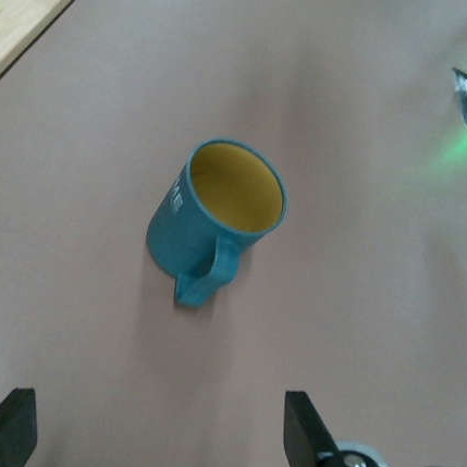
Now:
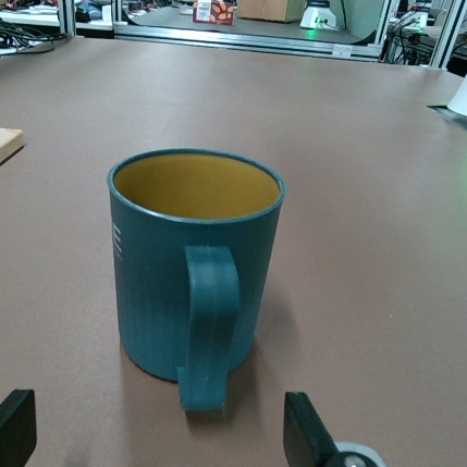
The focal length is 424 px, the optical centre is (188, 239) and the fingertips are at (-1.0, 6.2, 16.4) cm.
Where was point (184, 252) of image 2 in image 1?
[216, 239]
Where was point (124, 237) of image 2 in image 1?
[183, 209]
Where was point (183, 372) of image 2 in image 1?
[184, 278]
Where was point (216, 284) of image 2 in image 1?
[226, 270]
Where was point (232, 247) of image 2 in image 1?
[241, 244]
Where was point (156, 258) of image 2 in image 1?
[197, 231]
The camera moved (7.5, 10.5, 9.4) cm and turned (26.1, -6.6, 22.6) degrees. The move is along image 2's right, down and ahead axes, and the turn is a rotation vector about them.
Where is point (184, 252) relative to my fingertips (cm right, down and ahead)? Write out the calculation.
Match in image 1: (216, 239)
Lens distortion: small
Corrected for the turn = (216, 239) rotated by (-26.1, 6.6, -22.6) degrees = (310, 419)
Disparity in y = 419 - 252 = 167 px
Pixels from centre = 419 - 239 = 180 px
Depth = (focal length * move down - pixels from centre * move ahead) / disparity = (424 * 10.5 - 180 * 9.4) / 167 = (4452 - 1692) / 167 = 2760 / 167 = 16.5 cm
Right of the camera = (x - centre x) * depth / focal length = (184 - 188) * 16.5 / 424 = -0.2 cm
Down from the camera = (y - centre y) * depth / focal length = (252 - 239) * 16.5 / 424 = 0.5 cm
Offset = (right, down, depth) - fingertips = (-0.2, 0.5, 16.5) - (-1.0, 6.2, 16.4) = (0.8, -5.7, 0.1) cm
Between the fingers? no
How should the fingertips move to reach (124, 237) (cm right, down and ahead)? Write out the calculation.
Match in image 1: (183, 209)
Lens distortion: small
Corrected for the turn = (183, 209) rotated by (-26.1, 6.6, -22.6) degrees = (261, 400)
Disparity in y = 400 - 237 = 163 px
Pixels from centre = 400 - 239 = 161 px
Depth = (focal length * move down - pixels from centre * move ahead) / disparity = (424 * 10.5 - 161 * 9.4) / 163 = (4452 - 1513.4) / 163 = 2938.6 / 163 = 18.0 cm
Right of the camera = (x - centre x) * depth / focal length = (124 - 188) * 18.0 / 424 = -2.7 cm
Down from the camera = (y - centre y) * depth / focal length = (237 - 239) * 18.0 / 424 = -0.1 cm
Offset = (right, down, depth) - fingertips = (-2.7, -0.1, 18.0) - (-1.0, 6.2, 16.4) = (-1.7, -6.3, 1.6) cm
Between the fingers? no
